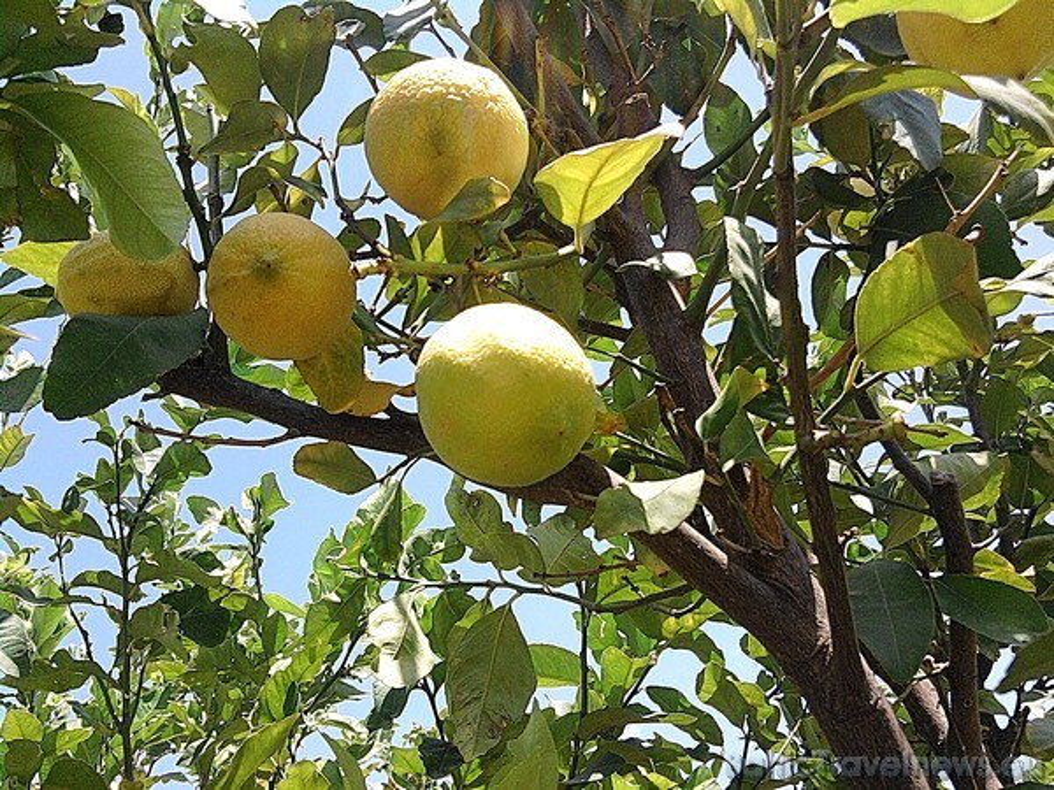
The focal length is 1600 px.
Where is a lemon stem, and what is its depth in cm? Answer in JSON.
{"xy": [464, 267], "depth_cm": 68.5}
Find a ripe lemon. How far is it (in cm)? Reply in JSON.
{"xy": [505, 395], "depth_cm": 61.4}
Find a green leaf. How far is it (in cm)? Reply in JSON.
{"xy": [116, 167], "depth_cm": 64.2}
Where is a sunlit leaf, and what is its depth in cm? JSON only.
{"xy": [598, 176], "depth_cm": 64.7}
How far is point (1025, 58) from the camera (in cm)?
65.6
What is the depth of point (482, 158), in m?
0.695
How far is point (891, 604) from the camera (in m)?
0.708
